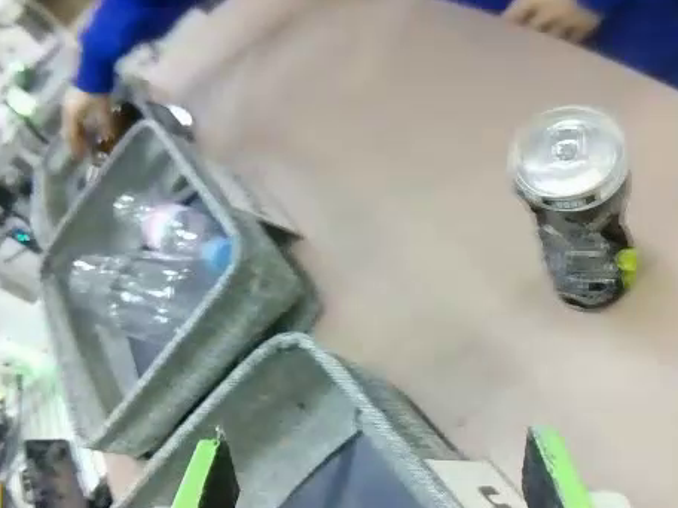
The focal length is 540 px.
Q1. Please tell me the depth of the surface at (x=506, y=244) as seen from the camera. Report lengths in inches.
A1. 14.8 inches

Q2. What distance separates the surface at (x=228, y=23) from the camera? Report lengths in inches.
A2. 34.6 inches

Q3. What's farther from the viewpoint: the surface at (x=63, y=5) or the surface at (x=232, y=9)?
A3. the surface at (x=63, y=5)

Q4. How much distance separates the camera from the surface at (x=602, y=37)? Report lengths in inches.
A4. 18.3 inches

